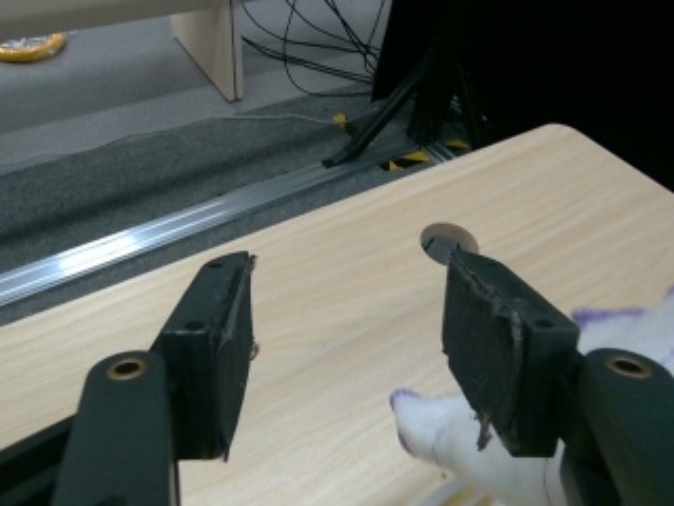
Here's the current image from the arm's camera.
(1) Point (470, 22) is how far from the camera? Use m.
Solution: 1.196 metres
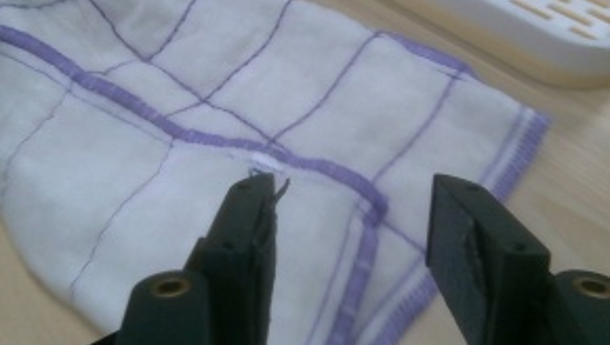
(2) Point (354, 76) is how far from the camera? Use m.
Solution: 0.217 metres
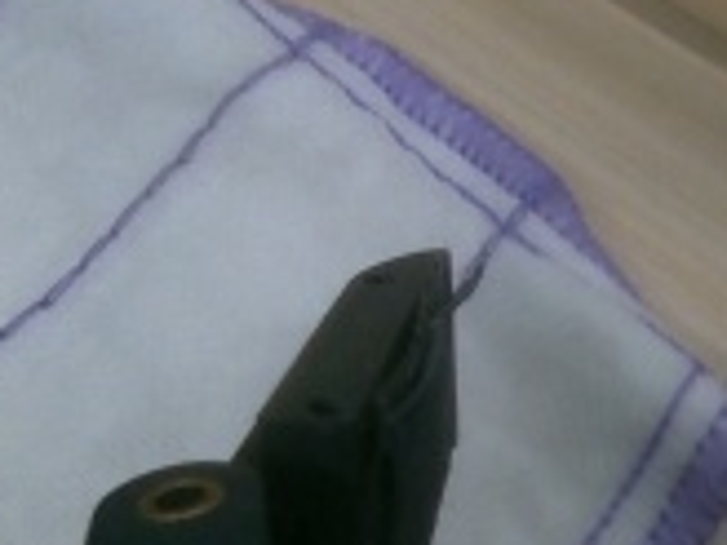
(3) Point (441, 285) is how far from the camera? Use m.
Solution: 0.096 metres
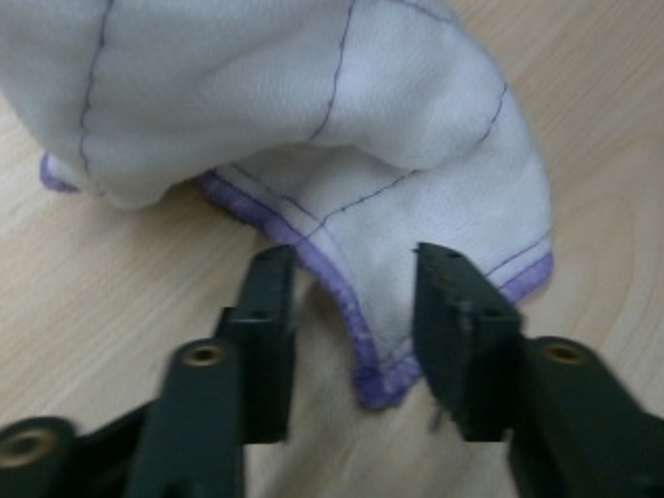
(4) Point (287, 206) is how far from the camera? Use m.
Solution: 0.106 metres
